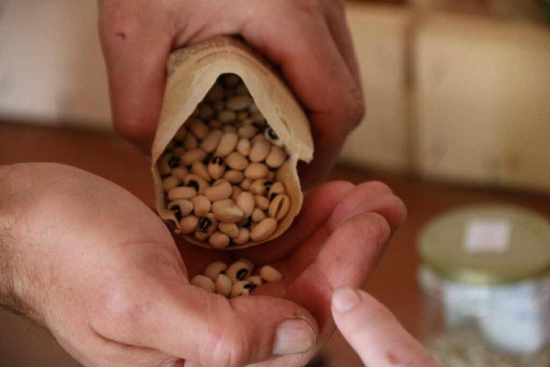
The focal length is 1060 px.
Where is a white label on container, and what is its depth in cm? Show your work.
Position in the image: (487, 235)
Edges: (464, 238), (510, 232)
Size in pixels = sqrt((510 - 464)^2 + (238 - 232)^2) = 46 px
Physical size: about 3.3 cm
Depth = focal length * physical size / size in pixels = 1060 * 3.3 / 46 = 76.0 cm
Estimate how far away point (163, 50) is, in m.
0.485
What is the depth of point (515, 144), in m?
0.936
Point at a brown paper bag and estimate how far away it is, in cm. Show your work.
Position in the image: (266, 97)
Edges: (186, 48), (298, 211)
Size in pixels = sqrt((298 - 186)^2 + (211 - 48)^2) = 198 px
Physical size: about 8.5 cm
Depth = focal length * physical size / size in pixels = 1060 * 8.5 / 198 = 45.5 cm
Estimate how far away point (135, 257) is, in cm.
37.5
